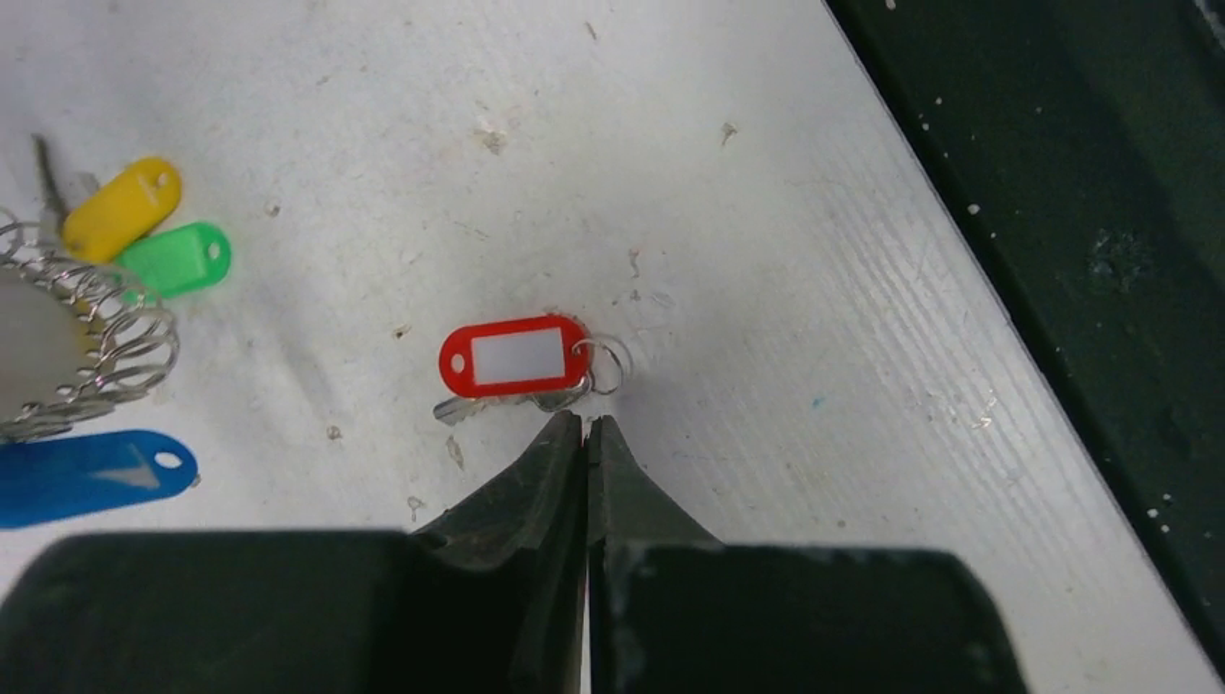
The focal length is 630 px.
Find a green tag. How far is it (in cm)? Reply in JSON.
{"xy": [178, 258], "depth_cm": 21.2}
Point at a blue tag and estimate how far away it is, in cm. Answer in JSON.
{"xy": [87, 474], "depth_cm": 13.6}
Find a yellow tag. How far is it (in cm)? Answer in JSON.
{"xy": [124, 208], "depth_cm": 21.4}
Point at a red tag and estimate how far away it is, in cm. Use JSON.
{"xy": [513, 357], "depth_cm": 18.9}
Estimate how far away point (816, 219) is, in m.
0.17
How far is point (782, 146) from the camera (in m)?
0.17
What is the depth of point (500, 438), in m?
0.19
